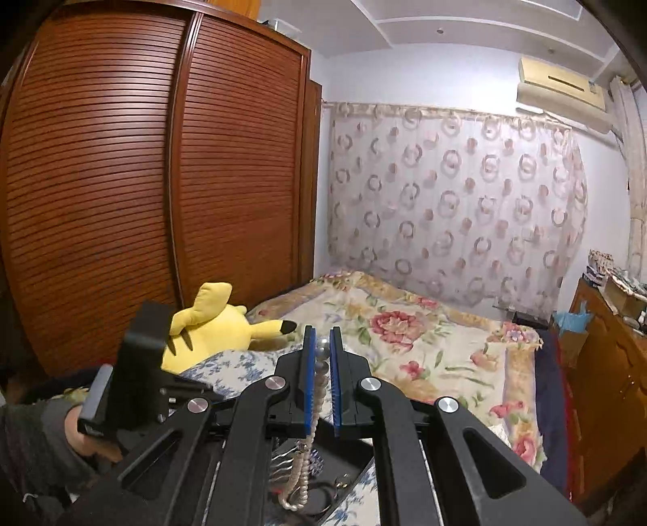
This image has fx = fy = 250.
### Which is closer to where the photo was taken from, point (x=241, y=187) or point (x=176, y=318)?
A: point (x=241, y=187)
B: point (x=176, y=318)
B

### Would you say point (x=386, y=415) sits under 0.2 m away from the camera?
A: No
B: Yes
B

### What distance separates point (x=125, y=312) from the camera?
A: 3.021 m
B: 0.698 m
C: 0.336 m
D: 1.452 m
B

